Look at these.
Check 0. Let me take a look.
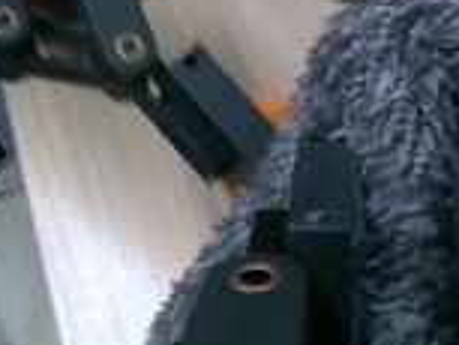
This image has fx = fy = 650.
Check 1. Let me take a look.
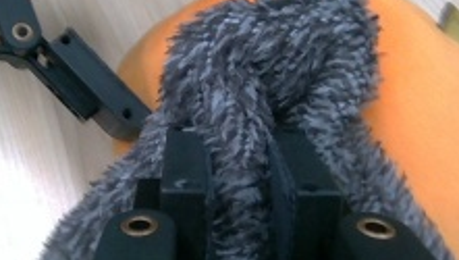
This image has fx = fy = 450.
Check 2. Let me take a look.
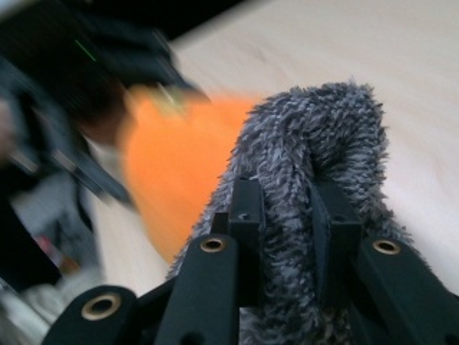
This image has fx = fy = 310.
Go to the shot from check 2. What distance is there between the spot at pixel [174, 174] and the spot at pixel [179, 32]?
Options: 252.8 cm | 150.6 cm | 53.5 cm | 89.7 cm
53.5 cm
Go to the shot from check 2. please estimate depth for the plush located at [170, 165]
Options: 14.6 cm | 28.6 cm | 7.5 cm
14.6 cm
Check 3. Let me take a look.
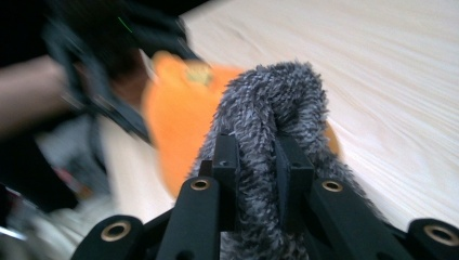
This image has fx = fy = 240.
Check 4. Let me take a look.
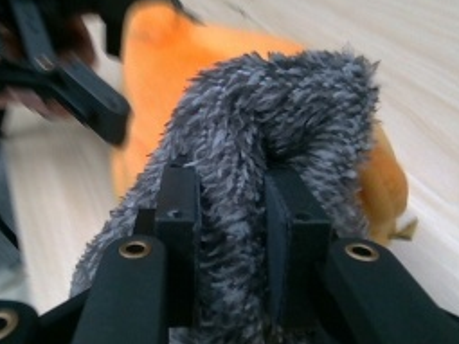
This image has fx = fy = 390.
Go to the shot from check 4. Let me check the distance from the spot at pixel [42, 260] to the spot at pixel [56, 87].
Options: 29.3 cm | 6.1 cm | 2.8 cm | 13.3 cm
13.3 cm
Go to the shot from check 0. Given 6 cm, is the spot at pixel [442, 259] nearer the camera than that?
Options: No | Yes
No
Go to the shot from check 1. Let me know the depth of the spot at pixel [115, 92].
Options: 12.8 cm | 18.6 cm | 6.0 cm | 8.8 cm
12.8 cm
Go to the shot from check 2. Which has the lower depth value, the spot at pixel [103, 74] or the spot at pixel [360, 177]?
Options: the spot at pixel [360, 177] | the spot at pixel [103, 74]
the spot at pixel [360, 177]
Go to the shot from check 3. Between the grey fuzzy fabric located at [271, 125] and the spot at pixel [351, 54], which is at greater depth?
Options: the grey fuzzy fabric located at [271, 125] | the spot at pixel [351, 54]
the spot at pixel [351, 54]
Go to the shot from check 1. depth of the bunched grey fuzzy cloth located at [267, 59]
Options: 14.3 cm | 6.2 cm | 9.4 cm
9.4 cm
